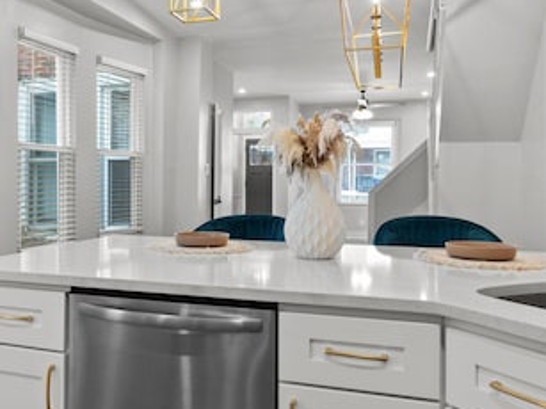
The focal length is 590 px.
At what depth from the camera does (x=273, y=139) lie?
1894 millimetres

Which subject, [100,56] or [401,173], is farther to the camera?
[401,173]

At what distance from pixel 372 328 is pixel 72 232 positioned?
3.77m

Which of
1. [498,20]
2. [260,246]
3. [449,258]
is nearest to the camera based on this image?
[449,258]

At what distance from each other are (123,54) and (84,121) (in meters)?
0.93

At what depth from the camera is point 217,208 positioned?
8145 millimetres

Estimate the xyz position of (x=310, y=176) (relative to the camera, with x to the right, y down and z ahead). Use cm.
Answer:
(11, -9, 193)

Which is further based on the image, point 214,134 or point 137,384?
point 214,134

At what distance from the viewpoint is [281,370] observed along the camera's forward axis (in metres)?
1.47

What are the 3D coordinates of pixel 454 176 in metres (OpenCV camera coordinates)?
(1.71, -0.28, 5.89)

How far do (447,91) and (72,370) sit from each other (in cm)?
457

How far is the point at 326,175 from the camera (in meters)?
1.96

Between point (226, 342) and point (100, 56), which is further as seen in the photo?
point (100, 56)

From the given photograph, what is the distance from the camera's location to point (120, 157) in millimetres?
5378

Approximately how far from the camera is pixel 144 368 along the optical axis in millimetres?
1548

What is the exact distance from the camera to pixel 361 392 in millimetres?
1422

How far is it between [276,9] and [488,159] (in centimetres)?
239

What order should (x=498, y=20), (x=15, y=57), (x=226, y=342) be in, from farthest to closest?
(x=498, y=20)
(x=15, y=57)
(x=226, y=342)

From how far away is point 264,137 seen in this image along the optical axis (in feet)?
6.19

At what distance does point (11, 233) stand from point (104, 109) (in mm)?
1766

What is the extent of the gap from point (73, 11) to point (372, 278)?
12.6ft

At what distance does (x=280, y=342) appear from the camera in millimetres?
1467

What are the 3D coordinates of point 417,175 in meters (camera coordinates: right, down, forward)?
(1.70, -0.37, 7.31)
